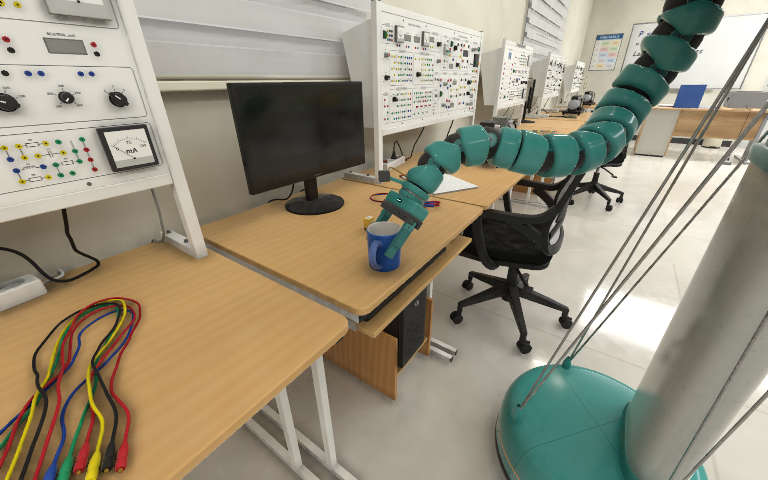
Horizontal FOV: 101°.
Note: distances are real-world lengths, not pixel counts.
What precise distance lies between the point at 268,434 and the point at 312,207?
819 mm

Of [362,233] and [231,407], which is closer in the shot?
[231,407]

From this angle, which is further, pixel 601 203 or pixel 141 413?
pixel 601 203

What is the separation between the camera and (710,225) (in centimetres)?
273.4

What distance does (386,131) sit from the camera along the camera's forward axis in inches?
51.23

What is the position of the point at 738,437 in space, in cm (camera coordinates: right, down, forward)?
(125.5, 69.9, 112.4)

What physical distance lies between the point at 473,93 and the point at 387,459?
1.919m

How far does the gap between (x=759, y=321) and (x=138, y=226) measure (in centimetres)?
139.2

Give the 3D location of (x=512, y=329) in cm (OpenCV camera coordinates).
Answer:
(65.7, 45.8, 162.4)

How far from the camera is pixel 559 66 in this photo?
3.814 meters

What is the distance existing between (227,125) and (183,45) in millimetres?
240

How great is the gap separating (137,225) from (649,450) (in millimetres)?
1440

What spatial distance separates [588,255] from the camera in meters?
2.295

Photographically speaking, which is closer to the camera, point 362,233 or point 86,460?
point 86,460

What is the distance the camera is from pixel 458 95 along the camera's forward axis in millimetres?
1769

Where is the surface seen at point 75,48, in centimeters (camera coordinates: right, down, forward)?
(-51.8, -32.1, 53.3)

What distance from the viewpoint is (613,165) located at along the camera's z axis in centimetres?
293.5

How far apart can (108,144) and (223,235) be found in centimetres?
37.1

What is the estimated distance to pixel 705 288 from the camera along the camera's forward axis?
66.0cm

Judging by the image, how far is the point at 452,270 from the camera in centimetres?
213.6

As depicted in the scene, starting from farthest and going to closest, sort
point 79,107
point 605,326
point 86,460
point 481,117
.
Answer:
point 481,117 > point 605,326 > point 79,107 > point 86,460

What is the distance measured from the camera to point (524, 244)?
140.6 cm

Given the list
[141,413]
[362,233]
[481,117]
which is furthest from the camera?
[481,117]
